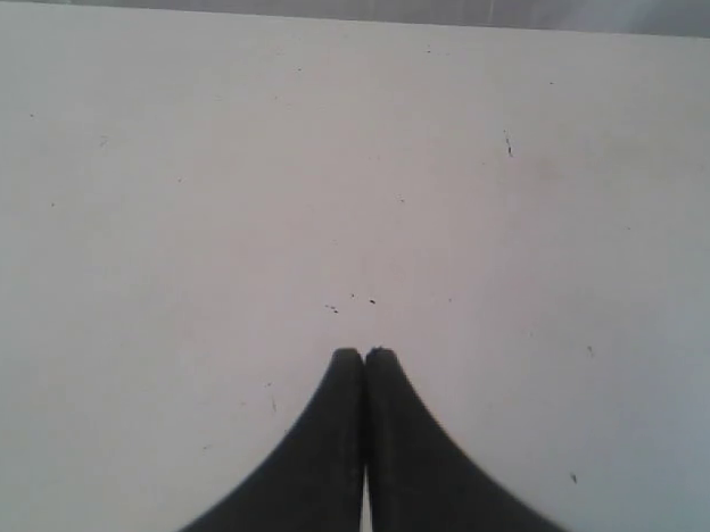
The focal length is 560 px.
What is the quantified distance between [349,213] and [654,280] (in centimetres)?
19.6

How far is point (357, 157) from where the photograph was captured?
1.428 feet

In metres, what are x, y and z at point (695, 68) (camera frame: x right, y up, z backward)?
(0.354, 0.205, -0.579)

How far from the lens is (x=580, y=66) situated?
0.573 metres

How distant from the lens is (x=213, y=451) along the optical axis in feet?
0.838

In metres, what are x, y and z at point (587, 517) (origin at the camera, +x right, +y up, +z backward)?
(0.096, -0.104, -0.239)

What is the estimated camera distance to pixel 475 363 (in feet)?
0.967

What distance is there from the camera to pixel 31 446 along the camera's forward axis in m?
0.256

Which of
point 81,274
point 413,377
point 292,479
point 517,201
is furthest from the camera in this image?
point 517,201

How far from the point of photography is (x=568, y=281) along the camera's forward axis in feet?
1.121

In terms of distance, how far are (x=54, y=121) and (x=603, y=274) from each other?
0.436m

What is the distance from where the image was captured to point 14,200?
1.259 ft

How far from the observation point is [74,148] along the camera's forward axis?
43.5cm

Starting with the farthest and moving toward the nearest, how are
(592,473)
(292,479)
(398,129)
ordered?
(398,129)
(592,473)
(292,479)

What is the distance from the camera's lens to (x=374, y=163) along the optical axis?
43.1 centimetres

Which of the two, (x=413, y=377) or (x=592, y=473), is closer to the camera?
(x=592, y=473)

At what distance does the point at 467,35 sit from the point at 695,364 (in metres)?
0.456

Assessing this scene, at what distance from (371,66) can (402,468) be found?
0.534m

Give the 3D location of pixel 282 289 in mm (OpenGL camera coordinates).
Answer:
(-42, -14, -329)

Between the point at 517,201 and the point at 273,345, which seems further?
the point at 517,201

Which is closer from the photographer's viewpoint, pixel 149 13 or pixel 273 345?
pixel 273 345

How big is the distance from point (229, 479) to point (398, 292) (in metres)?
0.138

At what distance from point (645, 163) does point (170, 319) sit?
1.224ft
